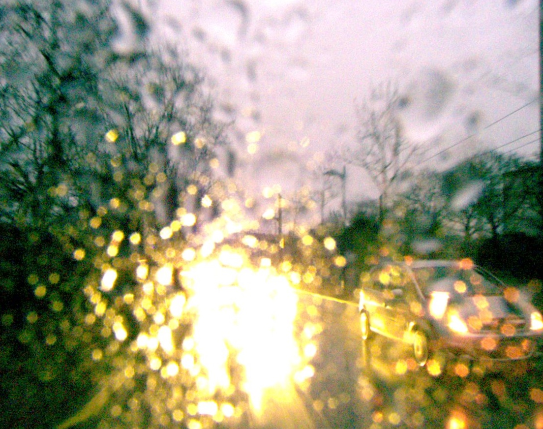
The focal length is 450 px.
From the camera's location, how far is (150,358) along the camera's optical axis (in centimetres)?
835

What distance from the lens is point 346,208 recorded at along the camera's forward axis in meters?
22.5

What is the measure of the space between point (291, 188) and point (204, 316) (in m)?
24.2

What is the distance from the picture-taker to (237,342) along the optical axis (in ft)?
47.4

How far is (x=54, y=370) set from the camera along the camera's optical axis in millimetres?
5975

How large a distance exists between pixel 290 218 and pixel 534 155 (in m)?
24.0

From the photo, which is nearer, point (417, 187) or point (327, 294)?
point (327, 294)

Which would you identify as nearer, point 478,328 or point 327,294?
point 478,328

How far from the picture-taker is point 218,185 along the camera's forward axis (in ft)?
147

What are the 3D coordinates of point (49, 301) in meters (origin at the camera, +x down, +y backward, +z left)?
(2.04, -10.14, 5.33)

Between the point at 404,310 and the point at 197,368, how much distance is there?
3556 mm

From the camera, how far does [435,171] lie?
54217mm

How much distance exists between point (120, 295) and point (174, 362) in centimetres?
722

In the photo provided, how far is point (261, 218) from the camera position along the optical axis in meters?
57.6

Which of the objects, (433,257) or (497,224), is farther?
(433,257)

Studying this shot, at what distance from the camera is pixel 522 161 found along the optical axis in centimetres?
4491

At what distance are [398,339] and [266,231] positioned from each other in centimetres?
5036

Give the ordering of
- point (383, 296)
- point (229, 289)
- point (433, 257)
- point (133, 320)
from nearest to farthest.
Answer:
point (383, 296) → point (133, 320) → point (229, 289) → point (433, 257)

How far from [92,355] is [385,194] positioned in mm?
12884

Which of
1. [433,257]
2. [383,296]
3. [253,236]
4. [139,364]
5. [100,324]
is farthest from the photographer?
[253,236]

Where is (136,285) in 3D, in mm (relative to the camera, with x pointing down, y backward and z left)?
(3214, -19770, 6157)

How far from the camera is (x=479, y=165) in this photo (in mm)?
28661

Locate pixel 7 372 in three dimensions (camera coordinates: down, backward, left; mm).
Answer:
(2113, -5578, 3585)
